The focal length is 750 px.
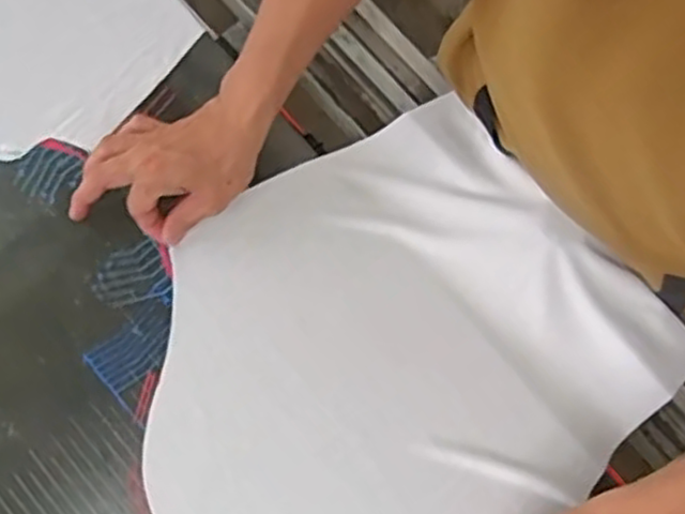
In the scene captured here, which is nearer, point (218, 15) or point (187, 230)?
point (187, 230)

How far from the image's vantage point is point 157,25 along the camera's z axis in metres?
0.697

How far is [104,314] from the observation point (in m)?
0.629

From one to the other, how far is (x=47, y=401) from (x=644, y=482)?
0.455m

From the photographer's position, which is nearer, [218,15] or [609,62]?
[609,62]

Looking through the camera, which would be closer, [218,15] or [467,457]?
[467,457]

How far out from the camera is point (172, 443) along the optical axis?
58.9 centimetres

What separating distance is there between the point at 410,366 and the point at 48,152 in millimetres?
367

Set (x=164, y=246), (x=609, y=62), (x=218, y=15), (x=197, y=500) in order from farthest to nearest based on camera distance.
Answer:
1. (x=218, y=15)
2. (x=164, y=246)
3. (x=197, y=500)
4. (x=609, y=62)

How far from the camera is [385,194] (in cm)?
65.2

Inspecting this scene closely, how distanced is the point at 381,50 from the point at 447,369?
0.300m

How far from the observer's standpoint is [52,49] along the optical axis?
686 mm

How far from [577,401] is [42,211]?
478 millimetres

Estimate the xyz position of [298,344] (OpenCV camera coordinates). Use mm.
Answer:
(-38, 74, 631)

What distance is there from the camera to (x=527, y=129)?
482mm

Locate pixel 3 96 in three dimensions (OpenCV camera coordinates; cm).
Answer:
(-30.2, -14.2, 66.8)

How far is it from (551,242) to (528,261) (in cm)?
2.5

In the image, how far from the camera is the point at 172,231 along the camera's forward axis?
2.044ft

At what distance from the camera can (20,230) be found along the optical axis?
64.6cm

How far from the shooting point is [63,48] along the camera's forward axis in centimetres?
68.7

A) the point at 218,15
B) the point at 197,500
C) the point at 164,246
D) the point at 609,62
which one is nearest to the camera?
the point at 609,62

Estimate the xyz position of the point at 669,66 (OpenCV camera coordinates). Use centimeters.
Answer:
(14.4, -8.3, 34.0)

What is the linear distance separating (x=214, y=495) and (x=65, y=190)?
29.2 cm
